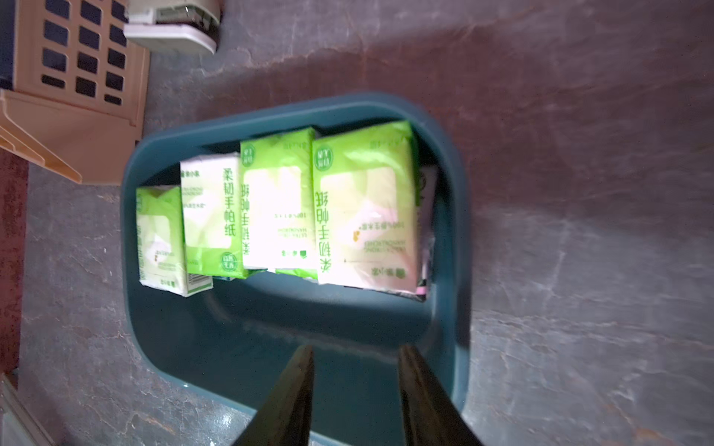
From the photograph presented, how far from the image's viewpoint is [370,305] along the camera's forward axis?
18.5cm

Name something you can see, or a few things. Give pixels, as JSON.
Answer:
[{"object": "pink packet", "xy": [425, 216]}]

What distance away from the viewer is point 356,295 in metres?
0.189

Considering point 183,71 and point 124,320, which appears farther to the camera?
point 124,320

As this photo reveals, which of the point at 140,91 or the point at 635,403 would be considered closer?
the point at 635,403

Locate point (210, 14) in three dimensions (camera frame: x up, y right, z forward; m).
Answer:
(0.167, -0.125, 0.220)

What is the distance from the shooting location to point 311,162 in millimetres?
138

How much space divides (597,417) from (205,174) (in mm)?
268

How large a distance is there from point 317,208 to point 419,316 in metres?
0.100

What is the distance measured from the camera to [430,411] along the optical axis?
65 mm

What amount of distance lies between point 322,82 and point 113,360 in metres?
0.421

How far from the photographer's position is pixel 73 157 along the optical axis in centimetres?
23.9

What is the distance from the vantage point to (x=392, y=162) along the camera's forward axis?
0.117 metres

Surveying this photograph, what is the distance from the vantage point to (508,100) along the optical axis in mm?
149

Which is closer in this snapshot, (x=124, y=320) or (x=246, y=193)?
(x=246, y=193)

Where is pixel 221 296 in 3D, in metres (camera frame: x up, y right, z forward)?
(-0.070, -0.126, 0.240)

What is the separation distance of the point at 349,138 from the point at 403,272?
6.6 cm

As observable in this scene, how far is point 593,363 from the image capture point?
0.139 meters
